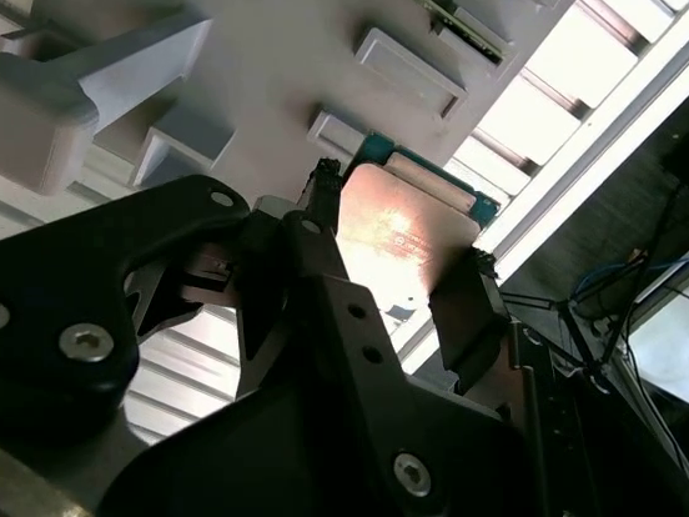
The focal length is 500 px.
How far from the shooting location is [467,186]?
0.452 ft

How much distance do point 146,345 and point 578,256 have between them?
3.920ft

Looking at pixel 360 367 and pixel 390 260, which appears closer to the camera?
pixel 360 367

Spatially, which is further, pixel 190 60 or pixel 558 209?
pixel 558 209

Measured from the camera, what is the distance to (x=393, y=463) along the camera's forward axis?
0.06 m

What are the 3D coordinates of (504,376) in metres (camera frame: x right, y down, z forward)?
(0.034, 0.025, 0.104)

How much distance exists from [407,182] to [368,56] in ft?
0.42

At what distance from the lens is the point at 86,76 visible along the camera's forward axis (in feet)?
0.48

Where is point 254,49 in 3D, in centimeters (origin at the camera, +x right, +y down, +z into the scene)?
(-4.5, -10.5, 25.0)

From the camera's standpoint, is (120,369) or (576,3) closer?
(120,369)

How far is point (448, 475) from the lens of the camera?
0.213 feet

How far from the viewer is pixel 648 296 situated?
117.2cm

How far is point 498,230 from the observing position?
307 mm

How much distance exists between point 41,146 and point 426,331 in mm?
274

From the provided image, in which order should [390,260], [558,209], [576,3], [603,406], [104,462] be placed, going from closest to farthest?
[104,462] → [603,406] → [390,260] → [576,3] → [558,209]

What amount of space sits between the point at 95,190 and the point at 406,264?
0.23m

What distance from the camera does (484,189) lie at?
0.29m

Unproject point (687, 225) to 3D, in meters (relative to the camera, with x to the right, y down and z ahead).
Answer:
(0.840, -0.081, 1.176)

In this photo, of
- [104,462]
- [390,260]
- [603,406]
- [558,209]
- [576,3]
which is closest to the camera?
[104,462]

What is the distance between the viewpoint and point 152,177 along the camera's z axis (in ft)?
0.86

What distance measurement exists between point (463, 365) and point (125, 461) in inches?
3.50

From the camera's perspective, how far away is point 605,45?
0.803 ft

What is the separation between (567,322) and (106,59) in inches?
47.96
